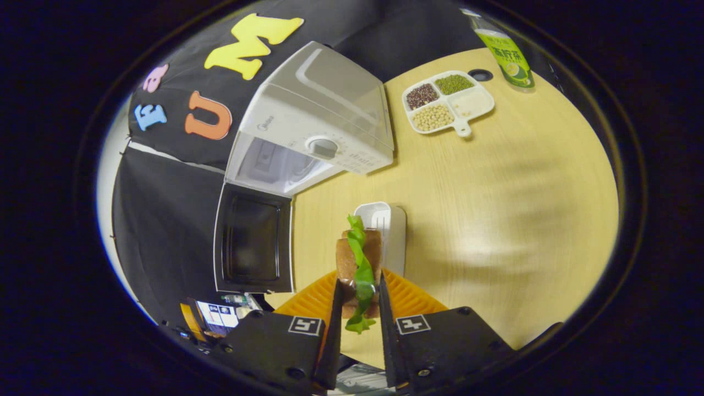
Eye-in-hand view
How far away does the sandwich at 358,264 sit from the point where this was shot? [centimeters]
~12.1 centimeters.
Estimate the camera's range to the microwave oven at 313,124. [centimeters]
~18.6 centimeters.
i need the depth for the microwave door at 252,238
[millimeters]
~447 millimeters.
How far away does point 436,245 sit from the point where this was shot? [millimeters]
~210 millimeters.
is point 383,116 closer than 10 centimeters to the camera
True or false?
False.
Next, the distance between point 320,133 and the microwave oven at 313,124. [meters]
~0.020 meters.
